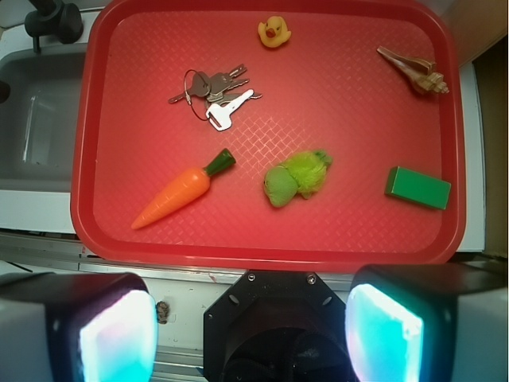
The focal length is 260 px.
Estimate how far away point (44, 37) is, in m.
0.306
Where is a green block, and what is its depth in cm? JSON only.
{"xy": [418, 187], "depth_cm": 25.6}
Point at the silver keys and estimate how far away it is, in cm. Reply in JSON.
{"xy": [212, 95], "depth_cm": 27.9}
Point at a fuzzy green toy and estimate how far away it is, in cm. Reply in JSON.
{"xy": [296, 176], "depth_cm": 25.5}
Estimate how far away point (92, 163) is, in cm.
28.1
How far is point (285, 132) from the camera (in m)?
0.278
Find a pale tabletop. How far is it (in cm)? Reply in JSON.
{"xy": [184, 296], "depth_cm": 27.0}
